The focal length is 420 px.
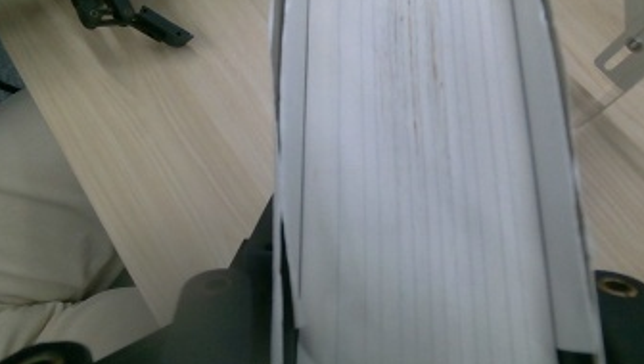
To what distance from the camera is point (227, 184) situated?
0.315 meters

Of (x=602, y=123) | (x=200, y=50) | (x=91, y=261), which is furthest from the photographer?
(x=91, y=261)

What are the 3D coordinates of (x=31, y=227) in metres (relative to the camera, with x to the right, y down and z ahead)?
(-0.252, 0.039, 0.378)

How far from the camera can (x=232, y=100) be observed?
1.094 ft

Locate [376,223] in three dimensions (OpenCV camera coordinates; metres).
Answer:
(0.010, 0.007, 0.072)

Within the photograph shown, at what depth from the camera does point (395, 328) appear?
0.068m

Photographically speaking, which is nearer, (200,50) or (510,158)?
(510,158)

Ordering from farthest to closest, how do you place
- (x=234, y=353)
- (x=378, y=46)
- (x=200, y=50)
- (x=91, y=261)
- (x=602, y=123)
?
(x=91, y=261)
(x=200, y=50)
(x=602, y=123)
(x=378, y=46)
(x=234, y=353)

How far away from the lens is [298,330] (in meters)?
0.070

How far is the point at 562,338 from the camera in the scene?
0.207 ft

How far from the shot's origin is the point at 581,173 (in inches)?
11.43

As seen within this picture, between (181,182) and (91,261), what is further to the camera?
(91,261)

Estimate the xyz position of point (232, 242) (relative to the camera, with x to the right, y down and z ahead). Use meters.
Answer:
(-0.063, 0.043, 0.302)

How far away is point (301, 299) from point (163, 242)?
0.263m

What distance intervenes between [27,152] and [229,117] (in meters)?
0.184

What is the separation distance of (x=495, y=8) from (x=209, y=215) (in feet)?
0.864

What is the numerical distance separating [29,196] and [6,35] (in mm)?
137

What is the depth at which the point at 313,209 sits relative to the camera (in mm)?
73

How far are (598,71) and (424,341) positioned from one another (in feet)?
1.095

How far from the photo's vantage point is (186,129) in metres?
0.331

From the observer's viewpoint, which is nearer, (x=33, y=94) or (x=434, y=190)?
(x=434, y=190)

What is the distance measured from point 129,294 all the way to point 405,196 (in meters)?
0.407

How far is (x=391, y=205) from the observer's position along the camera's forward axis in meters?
0.072
